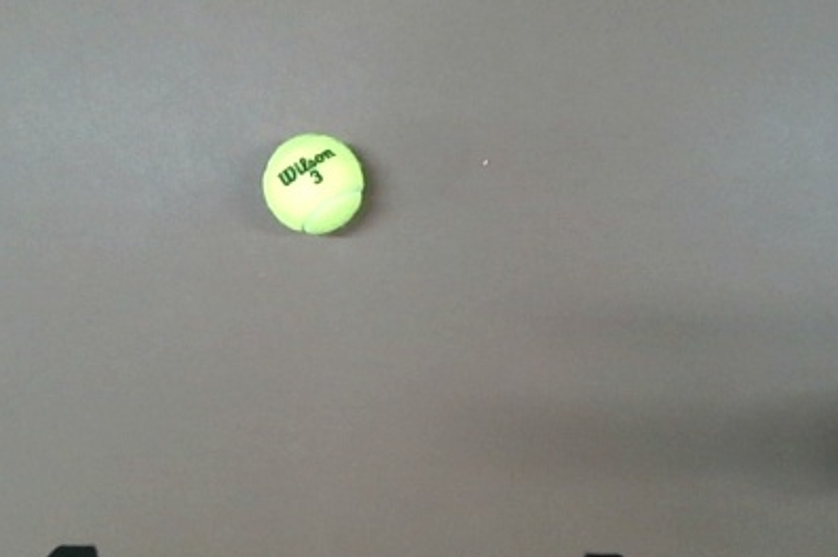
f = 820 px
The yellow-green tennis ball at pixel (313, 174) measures 7 cm across.
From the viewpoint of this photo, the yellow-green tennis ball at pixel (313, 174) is 54 cm away.
